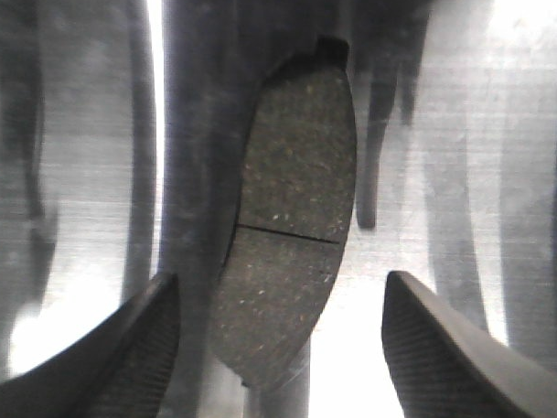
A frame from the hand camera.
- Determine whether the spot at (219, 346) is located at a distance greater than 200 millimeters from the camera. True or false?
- False.
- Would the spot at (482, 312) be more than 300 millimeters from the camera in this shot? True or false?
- False.
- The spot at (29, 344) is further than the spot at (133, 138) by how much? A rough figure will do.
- 25 millimeters.
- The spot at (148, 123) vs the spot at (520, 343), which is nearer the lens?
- The spot at (148, 123).
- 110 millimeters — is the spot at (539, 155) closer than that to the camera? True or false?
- False.
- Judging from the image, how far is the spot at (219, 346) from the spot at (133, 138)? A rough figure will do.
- 67 millimeters.
